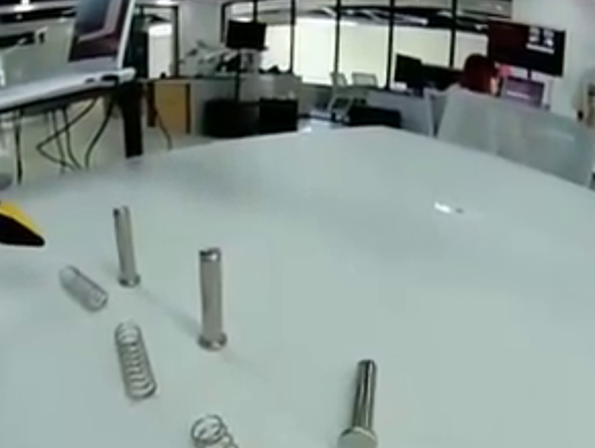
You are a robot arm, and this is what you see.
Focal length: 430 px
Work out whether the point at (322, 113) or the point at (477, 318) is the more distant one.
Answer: the point at (322, 113)
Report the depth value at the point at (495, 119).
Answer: ~1136 mm
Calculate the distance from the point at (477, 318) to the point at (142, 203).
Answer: ~375 mm
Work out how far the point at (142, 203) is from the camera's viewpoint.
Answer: ~483 mm
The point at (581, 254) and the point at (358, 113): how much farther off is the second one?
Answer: ~4258 mm
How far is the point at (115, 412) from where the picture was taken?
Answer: ~181 mm
